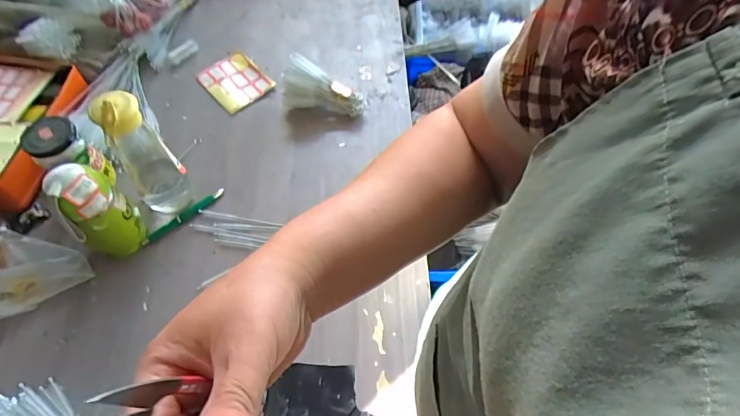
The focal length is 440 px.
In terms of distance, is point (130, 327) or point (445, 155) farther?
point (130, 327)

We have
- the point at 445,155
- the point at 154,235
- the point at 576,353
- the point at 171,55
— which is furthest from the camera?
the point at 171,55

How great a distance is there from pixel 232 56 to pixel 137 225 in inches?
15.23

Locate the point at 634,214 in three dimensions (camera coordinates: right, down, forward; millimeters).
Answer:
(88, 2, 145)

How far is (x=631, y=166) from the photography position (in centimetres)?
15.0

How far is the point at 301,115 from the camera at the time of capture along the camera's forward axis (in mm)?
750

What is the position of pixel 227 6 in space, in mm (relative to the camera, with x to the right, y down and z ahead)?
(-289, -411, 890)

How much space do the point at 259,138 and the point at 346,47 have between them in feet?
0.90

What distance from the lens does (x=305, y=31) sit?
86.6cm

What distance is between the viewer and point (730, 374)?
117 millimetres

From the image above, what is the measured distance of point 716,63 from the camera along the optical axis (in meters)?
0.14

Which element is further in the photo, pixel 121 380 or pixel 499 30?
pixel 499 30

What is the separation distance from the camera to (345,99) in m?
0.73

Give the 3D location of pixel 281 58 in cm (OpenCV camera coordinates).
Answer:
(-16.5, -27.9, 81.5)

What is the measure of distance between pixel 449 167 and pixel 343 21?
27.54 inches

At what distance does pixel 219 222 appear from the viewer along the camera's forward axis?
2.097 feet

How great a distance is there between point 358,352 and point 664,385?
18.09 inches

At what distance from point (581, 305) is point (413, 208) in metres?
0.15

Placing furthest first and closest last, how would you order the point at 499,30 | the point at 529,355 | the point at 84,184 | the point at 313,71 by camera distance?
the point at 499,30, the point at 313,71, the point at 84,184, the point at 529,355

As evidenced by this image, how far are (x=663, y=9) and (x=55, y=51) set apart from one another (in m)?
0.86

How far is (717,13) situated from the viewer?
148 millimetres

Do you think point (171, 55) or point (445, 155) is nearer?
point (445, 155)

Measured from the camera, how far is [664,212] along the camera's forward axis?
13.7 cm
